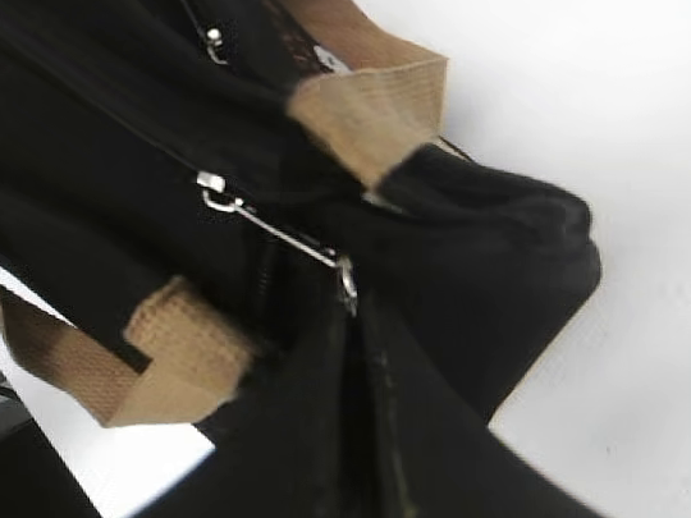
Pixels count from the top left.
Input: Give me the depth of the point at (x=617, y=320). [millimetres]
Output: approx. 280 mm
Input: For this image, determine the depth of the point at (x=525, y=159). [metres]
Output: approx. 0.305 m
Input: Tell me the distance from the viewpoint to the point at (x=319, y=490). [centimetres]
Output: approx. 6.6 cm
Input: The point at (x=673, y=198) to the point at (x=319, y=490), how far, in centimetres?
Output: approx. 27.0 cm
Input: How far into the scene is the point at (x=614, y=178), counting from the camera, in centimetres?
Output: approx. 29.1 cm
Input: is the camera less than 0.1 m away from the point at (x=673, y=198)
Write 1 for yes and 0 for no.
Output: 0
